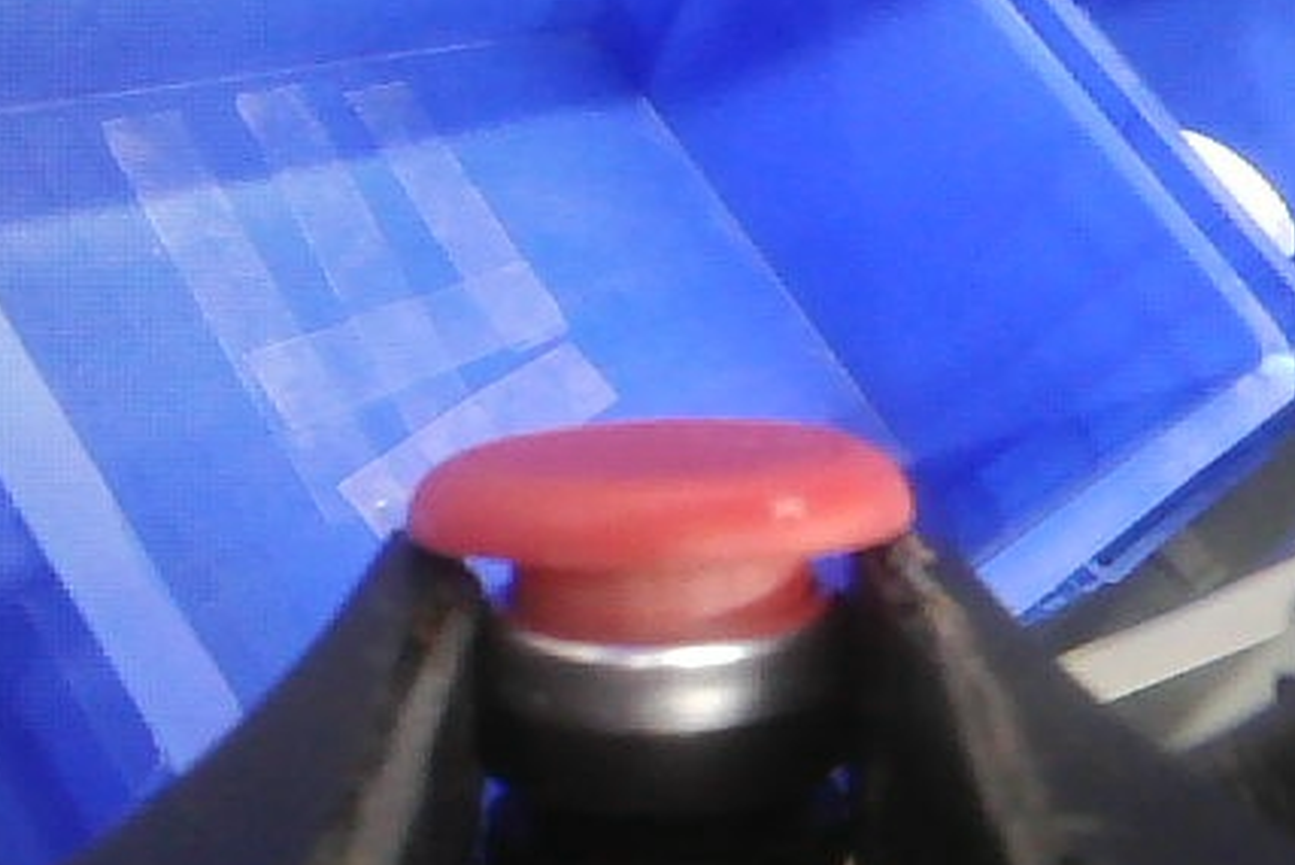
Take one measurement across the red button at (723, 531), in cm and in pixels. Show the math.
Actual size ~ 3.8 cm
Endpoints: (410, 531), (905, 531)
Size in the image = 905 - 410 = 495 px
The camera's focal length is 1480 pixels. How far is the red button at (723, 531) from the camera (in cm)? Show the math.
Depth = focal length * actual size / size in the image = 1480 * 3.8 / 495 = 11.4 cm
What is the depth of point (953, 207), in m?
0.605
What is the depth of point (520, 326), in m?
0.570
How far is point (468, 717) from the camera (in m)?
0.111
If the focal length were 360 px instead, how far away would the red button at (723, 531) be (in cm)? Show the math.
Depth = focal length * actual size / size in the image = 360 * 3.8 / 495 = 2.8 cm
